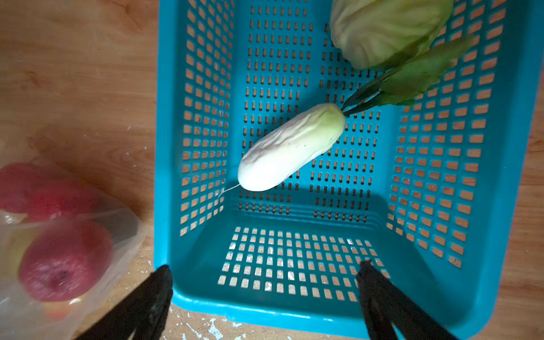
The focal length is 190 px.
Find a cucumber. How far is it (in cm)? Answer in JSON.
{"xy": [289, 148], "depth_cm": 19.7}
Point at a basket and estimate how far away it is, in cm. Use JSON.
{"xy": [164, 117], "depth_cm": 14.5}
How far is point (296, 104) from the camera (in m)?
0.238
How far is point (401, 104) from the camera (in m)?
0.181
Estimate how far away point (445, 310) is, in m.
0.156
